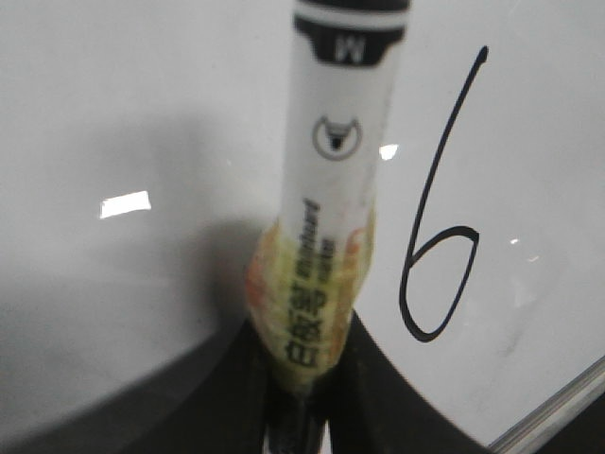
Measured from the camera, the white marker @ (335,180) is 2.7 in away.
Taking depth into account, the point at (260,236) and the white marker @ (335,180) are 1.9 in apart.
Seen from the camera, of the point at (356,373) and the point at (101,426) the further one is the point at (101,426).
The point at (260,236) sits 4.5 in from the camera.
The point at (448,76) lies at roughly 5.6 in from the camera.
